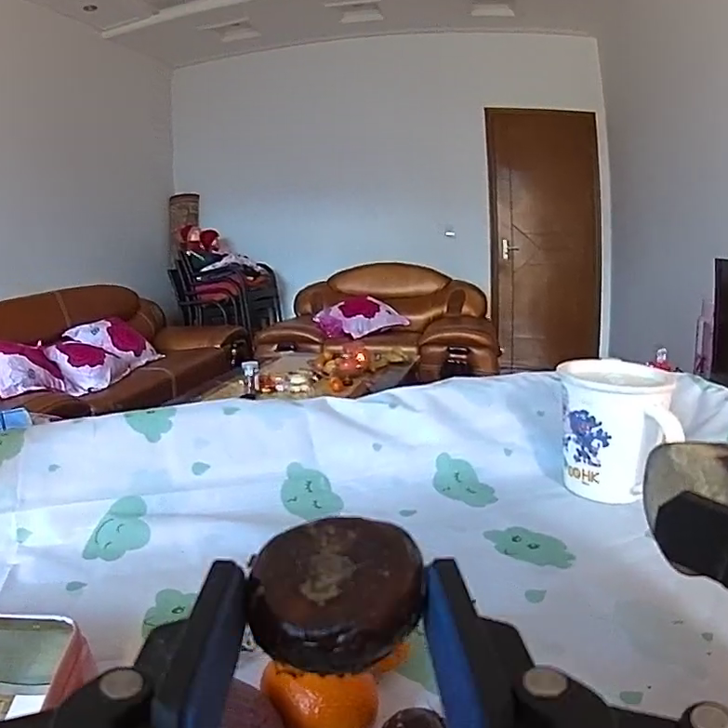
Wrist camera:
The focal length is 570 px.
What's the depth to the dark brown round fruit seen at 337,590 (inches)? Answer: 4.3 in, roughly.
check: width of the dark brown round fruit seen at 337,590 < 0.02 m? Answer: No
